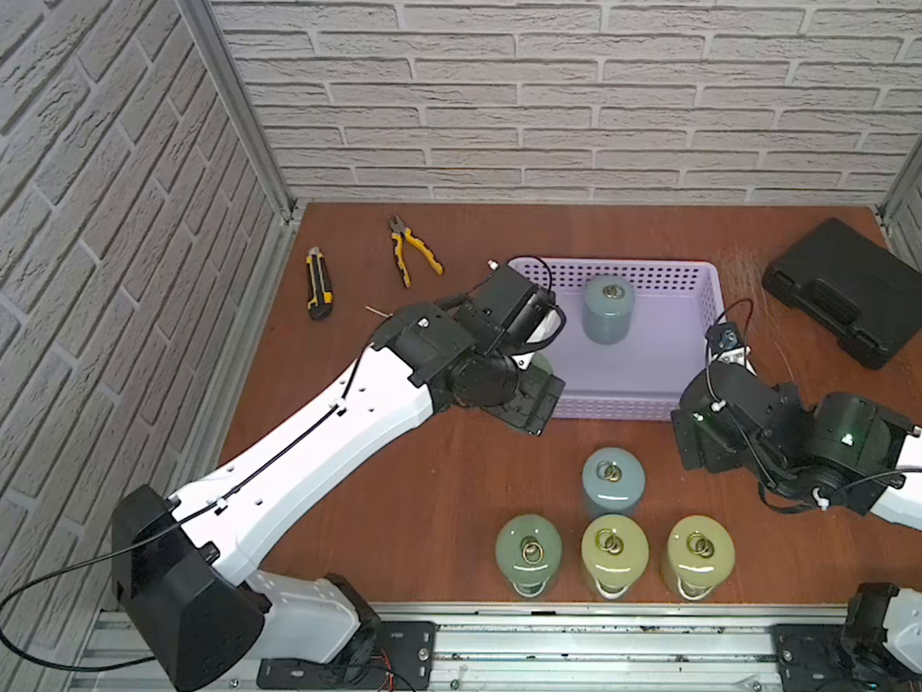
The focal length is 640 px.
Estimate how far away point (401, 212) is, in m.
1.220
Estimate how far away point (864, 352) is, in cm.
98.8
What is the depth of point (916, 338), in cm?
104.7
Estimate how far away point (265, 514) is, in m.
0.418
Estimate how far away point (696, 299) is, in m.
1.077
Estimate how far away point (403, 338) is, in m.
0.515
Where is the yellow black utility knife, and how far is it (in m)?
(319, 285), 1.089 m
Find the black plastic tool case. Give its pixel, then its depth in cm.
(865, 301), 102.3 cm
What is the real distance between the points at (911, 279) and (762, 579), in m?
0.555
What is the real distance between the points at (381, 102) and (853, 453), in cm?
90.8
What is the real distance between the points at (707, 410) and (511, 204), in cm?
79.2
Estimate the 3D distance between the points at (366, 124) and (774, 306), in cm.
78.0
